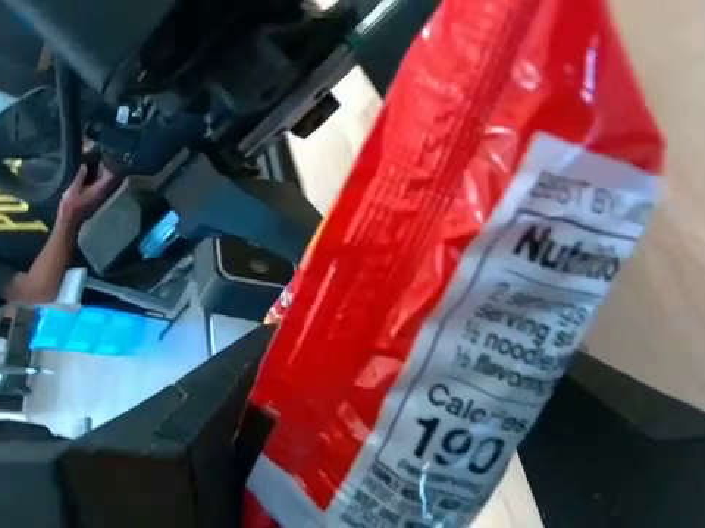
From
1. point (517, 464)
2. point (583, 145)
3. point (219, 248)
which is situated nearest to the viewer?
point (583, 145)

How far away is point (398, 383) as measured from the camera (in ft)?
0.21

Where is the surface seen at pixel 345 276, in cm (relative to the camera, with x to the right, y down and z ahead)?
(-0.1, 0.2, 6.7)

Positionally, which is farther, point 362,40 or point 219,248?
point 219,248

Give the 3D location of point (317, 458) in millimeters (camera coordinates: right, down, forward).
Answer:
(-5, 29, 70)

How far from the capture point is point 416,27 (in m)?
0.13

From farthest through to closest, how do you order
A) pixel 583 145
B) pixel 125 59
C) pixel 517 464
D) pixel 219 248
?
pixel 219 248 → pixel 517 464 → pixel 125 59 → pixel 583 145

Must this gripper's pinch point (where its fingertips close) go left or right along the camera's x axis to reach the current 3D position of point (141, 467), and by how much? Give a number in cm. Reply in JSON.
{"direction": "left", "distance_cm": 2.6}

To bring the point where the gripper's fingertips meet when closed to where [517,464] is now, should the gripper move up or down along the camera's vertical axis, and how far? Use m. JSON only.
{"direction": "down", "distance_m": 0.040}

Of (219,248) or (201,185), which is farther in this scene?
(219,248)

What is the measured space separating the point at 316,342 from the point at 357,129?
0.20 meters

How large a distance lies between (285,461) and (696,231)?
11.5cm

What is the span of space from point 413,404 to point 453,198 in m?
0.03

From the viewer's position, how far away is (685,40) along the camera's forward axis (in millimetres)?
135

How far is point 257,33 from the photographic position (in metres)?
0.14

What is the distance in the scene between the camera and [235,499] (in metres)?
0.07

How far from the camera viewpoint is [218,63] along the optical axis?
13.8cm

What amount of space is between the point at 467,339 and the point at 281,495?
0.04 metres

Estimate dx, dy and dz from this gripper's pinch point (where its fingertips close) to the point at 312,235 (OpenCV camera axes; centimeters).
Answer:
(-2.0, -2.8, 4.4)

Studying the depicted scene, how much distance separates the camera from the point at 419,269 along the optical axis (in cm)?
6.4

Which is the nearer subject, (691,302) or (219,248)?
(691,302)

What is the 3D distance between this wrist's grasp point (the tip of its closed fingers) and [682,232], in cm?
8.3

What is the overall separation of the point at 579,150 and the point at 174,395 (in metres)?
0.06

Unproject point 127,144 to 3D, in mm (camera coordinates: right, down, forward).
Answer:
(-73, -39, 154)

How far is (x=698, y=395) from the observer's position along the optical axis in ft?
0.37

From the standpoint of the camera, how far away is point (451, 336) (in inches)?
2.53

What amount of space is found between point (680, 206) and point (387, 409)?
0.11m
